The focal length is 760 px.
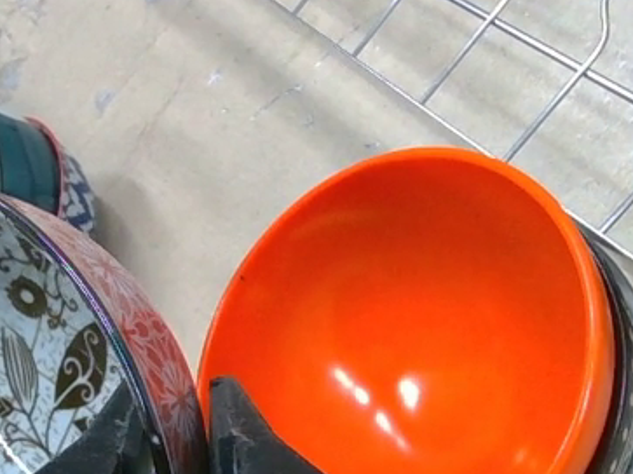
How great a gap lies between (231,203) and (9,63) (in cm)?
25.1

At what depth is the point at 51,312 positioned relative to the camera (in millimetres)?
148

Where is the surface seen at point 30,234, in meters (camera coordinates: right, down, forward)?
(-0.048, -0.001, 0.121)

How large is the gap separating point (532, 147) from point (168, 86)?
203 mm

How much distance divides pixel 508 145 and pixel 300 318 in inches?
4.63

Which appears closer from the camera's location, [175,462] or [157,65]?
[175,462]

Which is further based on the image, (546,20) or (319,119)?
(319,119)

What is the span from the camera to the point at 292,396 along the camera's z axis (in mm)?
223

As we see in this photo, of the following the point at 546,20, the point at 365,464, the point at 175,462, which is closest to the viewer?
the point at 175,462

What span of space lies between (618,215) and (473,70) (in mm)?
85

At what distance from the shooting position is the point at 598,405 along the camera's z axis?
6.00 inches

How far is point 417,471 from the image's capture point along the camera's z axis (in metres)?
0.20

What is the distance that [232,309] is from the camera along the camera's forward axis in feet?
0.75

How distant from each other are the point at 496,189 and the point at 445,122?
128mm

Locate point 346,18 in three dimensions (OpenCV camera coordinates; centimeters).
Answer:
(1.1, -9.9, 36.1)

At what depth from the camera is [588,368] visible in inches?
6.03

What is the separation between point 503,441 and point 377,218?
0.227ft

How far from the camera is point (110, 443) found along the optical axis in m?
0.10

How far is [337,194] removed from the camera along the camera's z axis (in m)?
0.22

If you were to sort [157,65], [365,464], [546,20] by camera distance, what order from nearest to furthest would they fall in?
1. [365,464]
2. [546,20]
3. [157,65]

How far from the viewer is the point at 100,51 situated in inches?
17.98

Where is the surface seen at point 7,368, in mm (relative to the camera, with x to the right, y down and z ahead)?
(-67, 28, 154)

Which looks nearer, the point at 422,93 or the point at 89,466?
the point at 89,466
